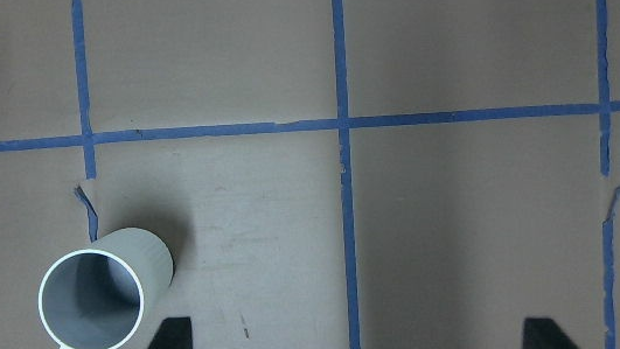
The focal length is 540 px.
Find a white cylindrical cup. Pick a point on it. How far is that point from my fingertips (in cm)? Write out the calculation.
Where the fingertips would meet: at (353, 330), depth ≈ 16.0 cm
White cylindrical cup: at (96, 294), depth ≈ 49.0 cm
Forward = object depth - fingertip depth = 49.0 - 16.0 = 33.0 cm
Right of the fingertips ≈ -20.7 cm
Down from the fingertips ≈ 8.6 cm
Distance = √(forward² + right² + down²) = √(33.0² + (-20.7)² + 8.6²) = 39.9 cm
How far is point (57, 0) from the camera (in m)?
0.499
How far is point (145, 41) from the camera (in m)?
0.500
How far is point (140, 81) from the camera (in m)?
0.502
